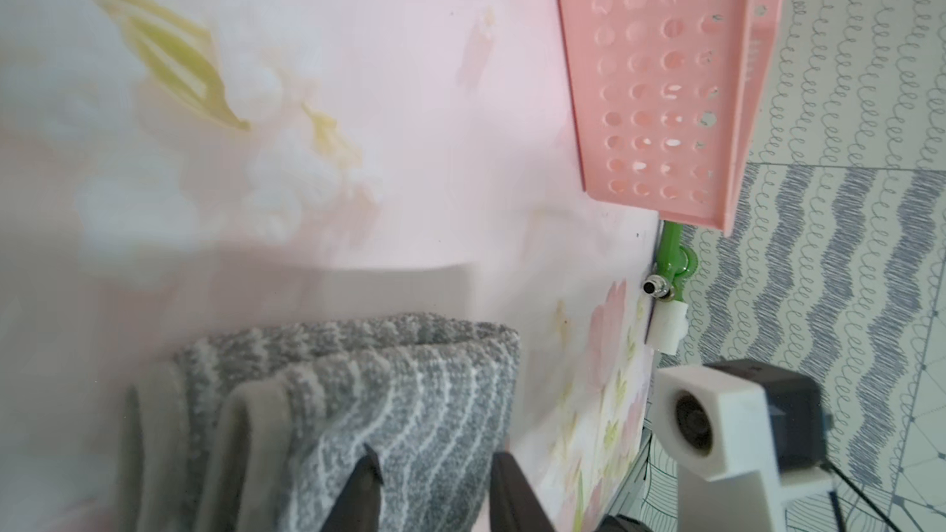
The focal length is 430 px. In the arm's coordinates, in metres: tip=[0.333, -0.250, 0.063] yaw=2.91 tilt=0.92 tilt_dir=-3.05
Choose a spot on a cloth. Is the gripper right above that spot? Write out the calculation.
Cloth: at (238, 482)
Spot straight below the gripper: (381, 443)
Error right in the image ~ -0.028 m
Error up in the image ~ 0.000 m
Image right, in the arm's axes = (cos(yaw), sin(yaw)) = (cos(2.91), sin(2.91)) = (-0.973, 0.230)
Image up, in the arm's axes = (-sin(yaw), cos(yaw)) = (-0.230, -0.973)
Move = error right * image right + error up * image up = -0.028 * (-0.973, 0.230) + 0.000 * (-0.230, -0.973) = (0.027, -0.006) m
New position = tip + move = (0.333, -0.250) + (0.027, -0.006) = (0.360, -0.256) m
Length of the move = sqrt(0.027**2 + (-0.006)**2) = 0.028 m
Lined up (within 0.02 m)? 0.028 >= 0.02, so no
